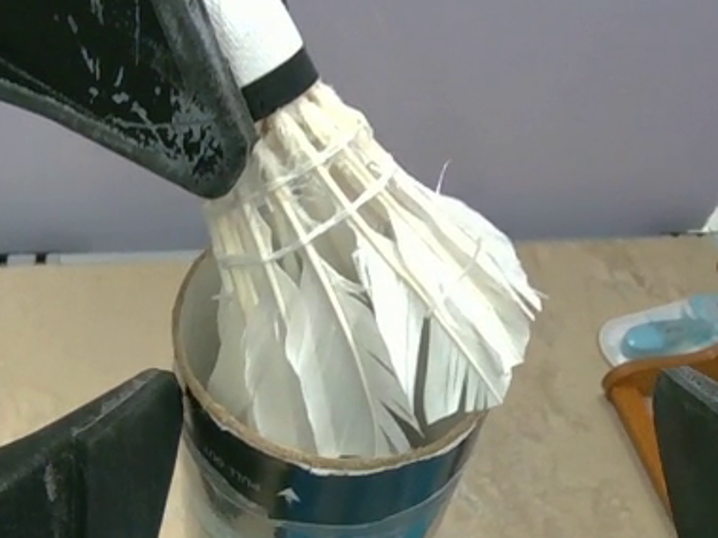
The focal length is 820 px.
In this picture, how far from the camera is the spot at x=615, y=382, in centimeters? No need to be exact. The camera is 63 centimeters from the spot at x=615, y=382.
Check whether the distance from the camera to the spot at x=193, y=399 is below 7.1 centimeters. no
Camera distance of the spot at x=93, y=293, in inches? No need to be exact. Close to 26 inches.
